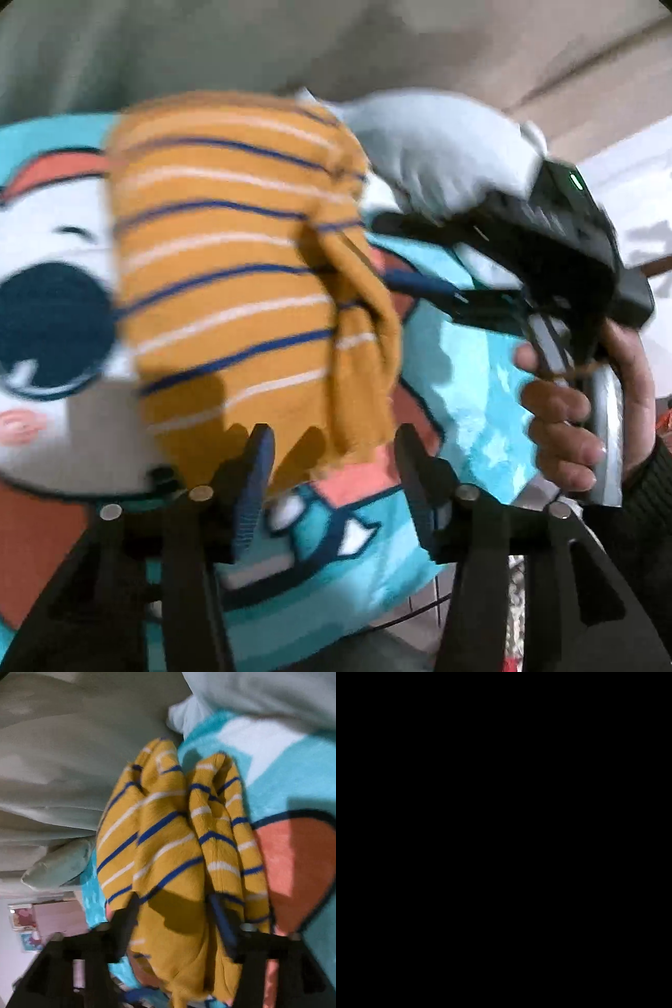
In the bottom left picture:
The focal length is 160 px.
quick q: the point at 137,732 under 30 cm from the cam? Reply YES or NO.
YES.

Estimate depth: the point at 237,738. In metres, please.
0.128

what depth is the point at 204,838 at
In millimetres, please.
115

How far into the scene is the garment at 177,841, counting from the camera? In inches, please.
4.6

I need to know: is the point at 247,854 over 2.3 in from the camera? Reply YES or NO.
YES.

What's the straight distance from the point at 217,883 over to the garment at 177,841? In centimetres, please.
4.1

